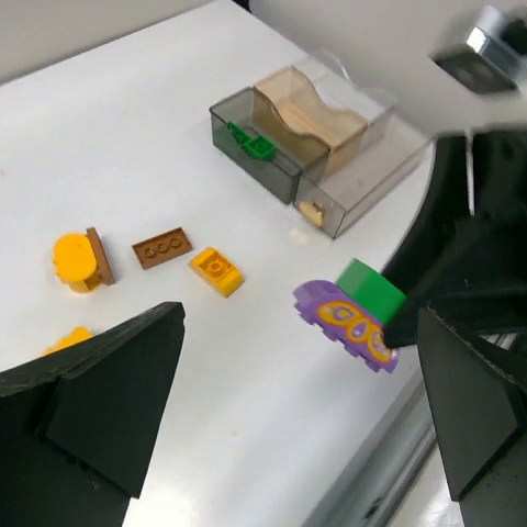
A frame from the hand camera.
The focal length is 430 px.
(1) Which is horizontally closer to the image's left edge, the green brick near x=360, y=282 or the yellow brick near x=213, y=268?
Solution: the yellow brick
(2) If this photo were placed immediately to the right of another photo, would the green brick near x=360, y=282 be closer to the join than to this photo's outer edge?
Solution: no
